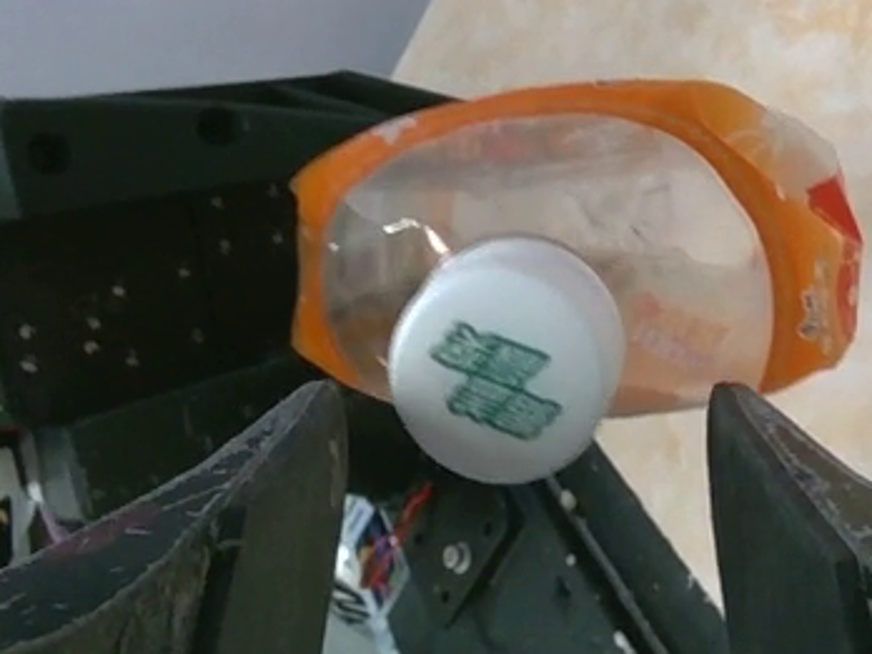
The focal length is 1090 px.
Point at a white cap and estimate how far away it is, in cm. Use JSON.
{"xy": [507, 332], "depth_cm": 14.8}
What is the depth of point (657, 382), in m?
0.184
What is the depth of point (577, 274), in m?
0.149
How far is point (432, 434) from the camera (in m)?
0.149
